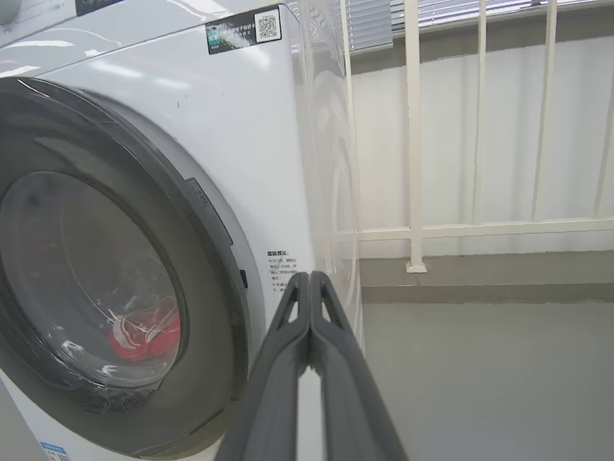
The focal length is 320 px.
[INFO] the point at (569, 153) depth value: 1.142 m
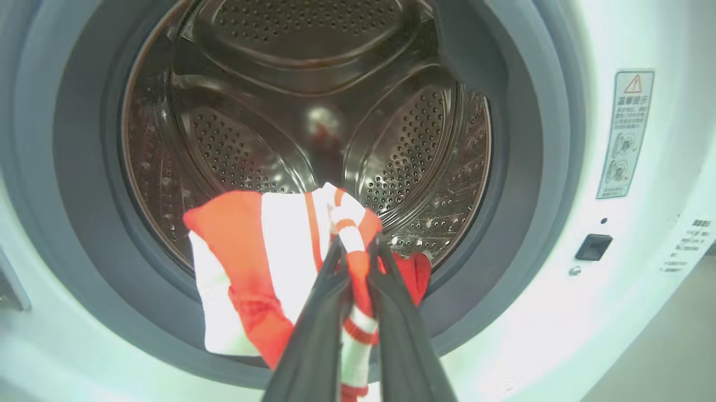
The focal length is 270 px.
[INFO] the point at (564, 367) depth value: 0.262 m
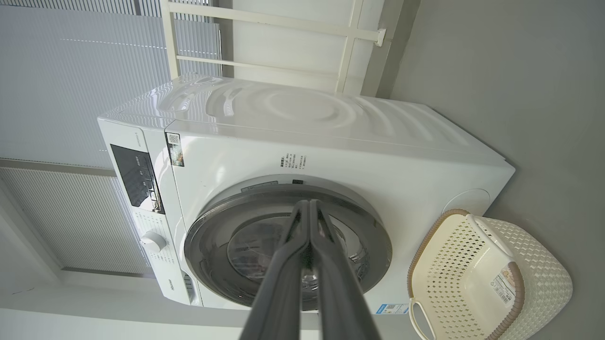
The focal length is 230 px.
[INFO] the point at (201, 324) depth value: 1.924 m
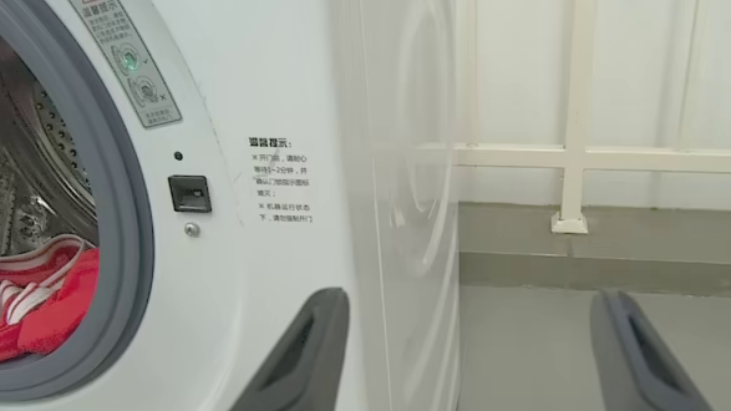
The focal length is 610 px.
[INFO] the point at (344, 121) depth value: 0.324 m
